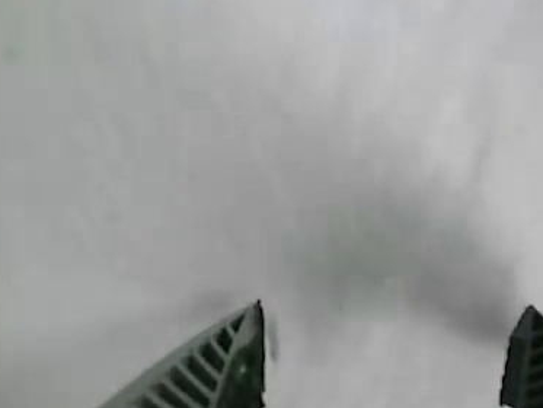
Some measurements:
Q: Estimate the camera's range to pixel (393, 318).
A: Depth: 12.7 centimeters.
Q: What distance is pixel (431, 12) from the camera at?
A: The camera is 11.8 centimeters from pixel (431, 12).
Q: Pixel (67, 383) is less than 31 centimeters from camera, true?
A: yes
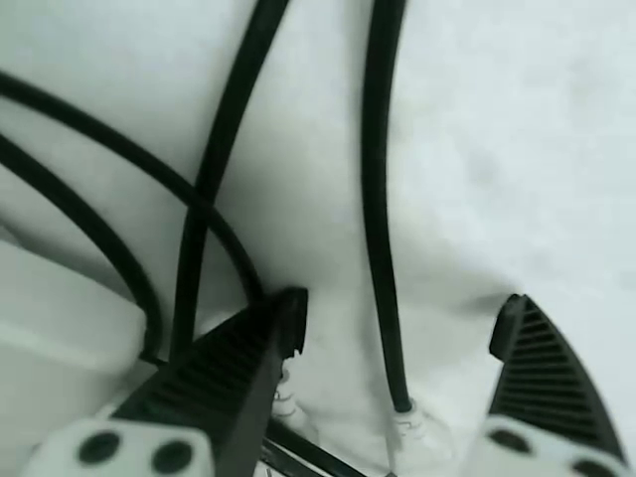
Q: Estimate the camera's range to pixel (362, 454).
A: Depth: 18.1 centimeters.
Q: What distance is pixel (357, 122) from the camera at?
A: The camera is 9.6 centimeters from pixel (357, 122).
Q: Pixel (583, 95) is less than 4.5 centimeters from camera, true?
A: no
